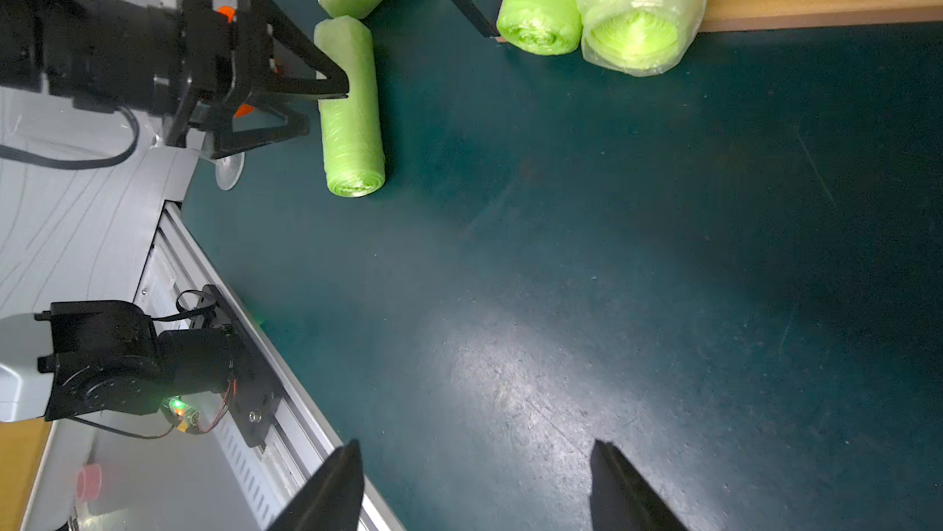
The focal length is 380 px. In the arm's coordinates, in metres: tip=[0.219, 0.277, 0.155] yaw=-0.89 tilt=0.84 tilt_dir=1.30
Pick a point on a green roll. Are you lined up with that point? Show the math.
Green roll: at (344, 40)
Going straight down, the gripper lands at: (613, 396)
Error right in the picture ~ -0.189 m
Error up in the picture ~ 0.257 m
Picture right, in the arm's axes = (cos(yaw), sin(yaw)) = (cos(-0.89), sin(-0.89)) = (0.629, -0.777)
Picture up, in the arm's axes = (-sin(yaw), cos(yaw)) = (0.777, 0.629)
Move = error right * picture right + error up * picture up = -0.189 * (0.629, -0.777) + 0.257 * (0.777, 0.629) = (0.081, 0.309) m
New position = tip + move = (0.219, 0.277) + (0.081, 0.309) = (0.300, 0.586) m
Length of the move = sqrt(0.081**2 + 0.309**2) = 0.319 m
Lined up (within 0.02 m)? 0.319 >= 0.02, so no
